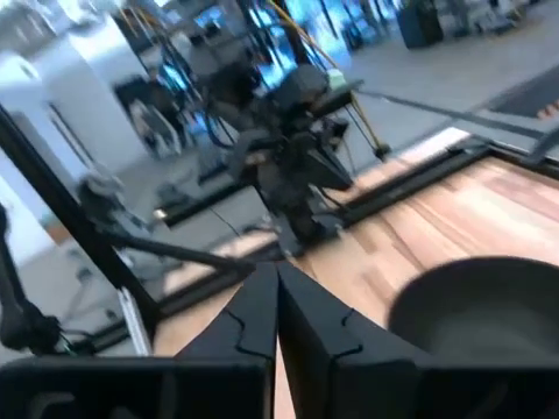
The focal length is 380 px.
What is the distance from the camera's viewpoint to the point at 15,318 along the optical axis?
68.4cm

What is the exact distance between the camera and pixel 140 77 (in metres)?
4.811

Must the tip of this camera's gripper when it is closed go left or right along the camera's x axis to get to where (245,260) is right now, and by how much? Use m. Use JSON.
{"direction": "left", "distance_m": 0.069}

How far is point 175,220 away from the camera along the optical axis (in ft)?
3.670

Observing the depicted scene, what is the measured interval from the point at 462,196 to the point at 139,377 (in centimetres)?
72.0

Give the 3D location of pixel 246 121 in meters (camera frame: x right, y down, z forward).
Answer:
(-0.042, -0.109, 0.466)

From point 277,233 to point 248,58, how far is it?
1.337 ft

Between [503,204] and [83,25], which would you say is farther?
[83,25]

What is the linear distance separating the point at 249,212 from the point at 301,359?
0.963 m

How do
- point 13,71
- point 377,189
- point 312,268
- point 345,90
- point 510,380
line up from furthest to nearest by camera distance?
point 13,71 > point 345,90 > point 377,189 > point 312,268 > point 510,380

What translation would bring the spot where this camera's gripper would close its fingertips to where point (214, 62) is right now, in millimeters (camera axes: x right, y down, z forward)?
(-72, -182, 303)

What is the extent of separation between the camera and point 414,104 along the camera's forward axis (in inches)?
140.90

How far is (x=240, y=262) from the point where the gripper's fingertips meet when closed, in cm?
64.0

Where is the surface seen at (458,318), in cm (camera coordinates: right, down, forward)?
(15.3, 9.4, 33.8)

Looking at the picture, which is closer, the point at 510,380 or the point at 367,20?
the point at 510,380

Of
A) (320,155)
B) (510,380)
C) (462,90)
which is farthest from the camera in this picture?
(462,90)

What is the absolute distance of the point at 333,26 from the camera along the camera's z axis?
17.880 ft

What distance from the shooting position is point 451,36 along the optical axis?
4.813 m

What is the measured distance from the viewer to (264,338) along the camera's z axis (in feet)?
0.208

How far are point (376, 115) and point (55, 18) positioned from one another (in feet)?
12.926

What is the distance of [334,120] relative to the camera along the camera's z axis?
0.487m

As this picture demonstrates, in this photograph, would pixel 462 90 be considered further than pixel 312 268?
Yes

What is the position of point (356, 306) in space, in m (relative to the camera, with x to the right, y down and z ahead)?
(0.112, 0.142, 0.561)

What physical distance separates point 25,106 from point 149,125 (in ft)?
5.071

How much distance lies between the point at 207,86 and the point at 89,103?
16.555ft

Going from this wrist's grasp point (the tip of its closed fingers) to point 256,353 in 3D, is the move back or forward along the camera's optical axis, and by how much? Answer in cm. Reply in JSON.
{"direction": "back", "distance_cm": 5.1}

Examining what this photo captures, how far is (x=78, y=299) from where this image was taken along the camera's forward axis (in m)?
2.972
